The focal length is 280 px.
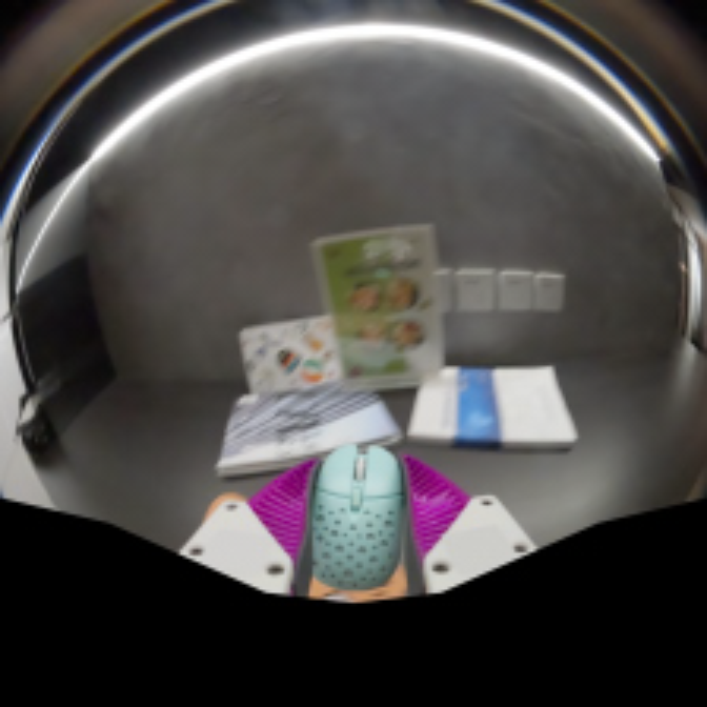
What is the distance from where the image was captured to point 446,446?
1.347 feet

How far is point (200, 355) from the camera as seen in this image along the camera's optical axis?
674 millimetres

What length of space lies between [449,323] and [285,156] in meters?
0.517

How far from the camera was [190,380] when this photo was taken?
711 mm

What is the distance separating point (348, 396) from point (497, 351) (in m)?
0.366

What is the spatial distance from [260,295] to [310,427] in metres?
0.321

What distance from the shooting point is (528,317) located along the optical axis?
21.86 inches

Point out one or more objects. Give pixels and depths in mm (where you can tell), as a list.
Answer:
- blue-banded book (490, 405): 450 mm
- picture card (380, 307): 508 mm
- striped notebook (307, 433): 457 mm
- pale green mouse (358, 522)

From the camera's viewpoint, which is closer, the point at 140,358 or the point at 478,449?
the point at 478,449

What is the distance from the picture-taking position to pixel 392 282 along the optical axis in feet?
1.591

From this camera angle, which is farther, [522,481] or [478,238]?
[478,238]

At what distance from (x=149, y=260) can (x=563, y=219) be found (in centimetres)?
107.5

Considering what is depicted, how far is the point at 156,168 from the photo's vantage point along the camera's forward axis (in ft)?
1.530

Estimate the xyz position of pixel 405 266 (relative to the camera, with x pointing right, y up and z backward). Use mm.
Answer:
(92, 153, -470)

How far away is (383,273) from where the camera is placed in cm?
48.0

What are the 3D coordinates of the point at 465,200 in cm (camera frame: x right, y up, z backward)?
(23.0, 31.4, -47.3)

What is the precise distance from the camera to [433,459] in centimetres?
39.0

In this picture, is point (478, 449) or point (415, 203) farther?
point (415, 203)
